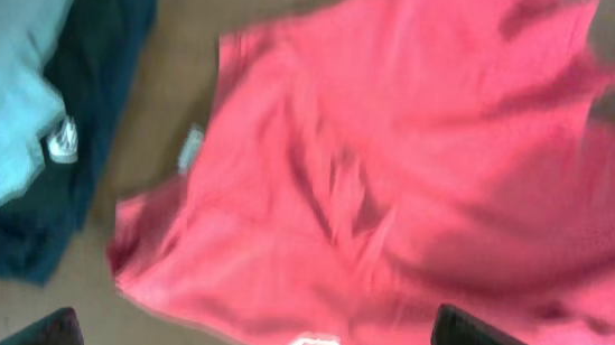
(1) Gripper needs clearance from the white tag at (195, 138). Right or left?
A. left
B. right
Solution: B
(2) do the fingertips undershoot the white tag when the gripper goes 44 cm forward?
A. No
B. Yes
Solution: A
